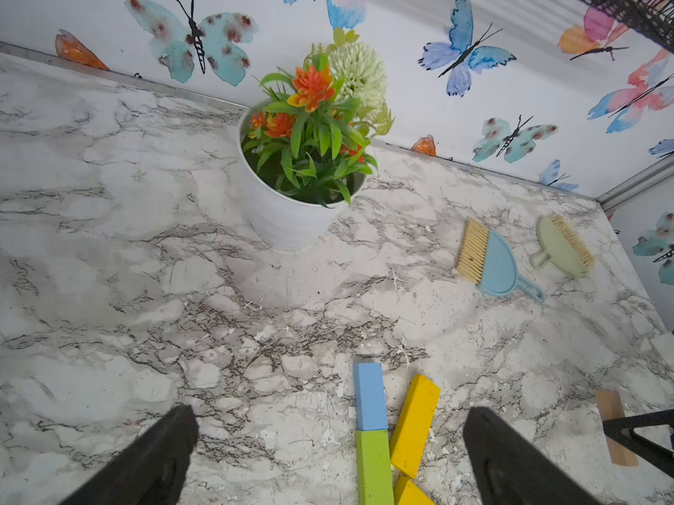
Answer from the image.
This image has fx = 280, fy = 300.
1. Where along the depth axis is the spot at (336, 134), counting from the camera?
A) 276 mm
B) 187 mm
B
2. Depth check: which is nearer the camera, the spot at (525, 476) or the spot at (146, 143)?
A) the spot at (525, 476)
B) the spot at (146, 143)
A
3. What distance is the spot at (461, 58) from the camera at?
A) 125 mm
B) 229 mm
C) 420 mm
C
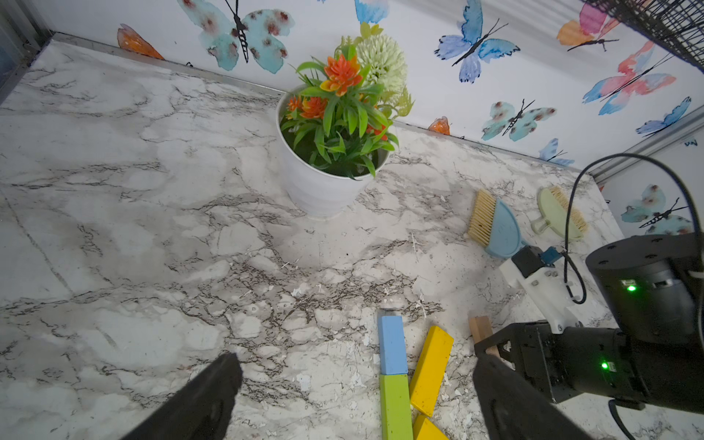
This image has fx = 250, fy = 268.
4. Where along the depth axis is the spot at (642, 328), counting from the camera?
A) 484 mm
B) 175 mm
C) 291 mm
B
5. Depth check: which is nearer the camera, the spot at (286, 343) or the spot at (156, 112)?
A) the spot at (156, 112)
B) the spot at (286, 343)
B
6. What distance is the spot at (132, 303) from the camera at?
A) 144 mm
B) 416 mm
C) 85 mm
D) 245 mm
D
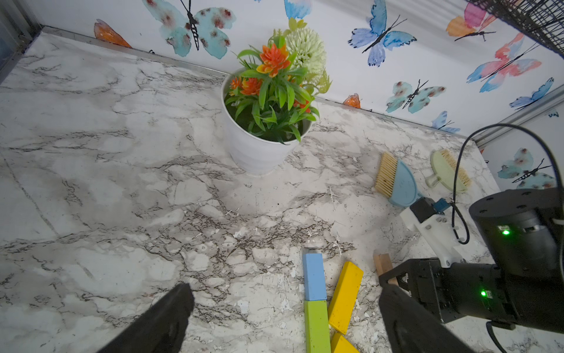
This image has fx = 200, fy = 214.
7. Where along the depth axis is the spot at (125, 151), counting from the camera?
A) 178 mm
B) 65 mm
C) 107 mm
D) 296 mm
D
8. Depth check: which is nearer the camera, the spot at (204, 136) or the spot at (466, 291)?
A) the spot at (466, 291)
B) the spot at (204, 136)
A
9. What distance is the spot at (187, 16) from the camera at?
A) 556 mm
B) 358 mm
B
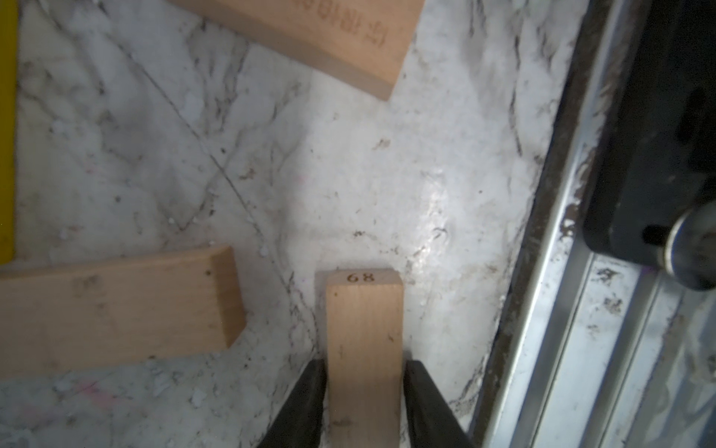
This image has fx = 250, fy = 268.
10. Where along the depth axis is the spot at (101, 362), counting from the camera?
A) 149 mm
B) 78 mm
B
11. What distance is the spot at (331, 107) from the camera at?
A) 208 mm
B) 54 mm
C) 84 mm
D) 132 mm
C
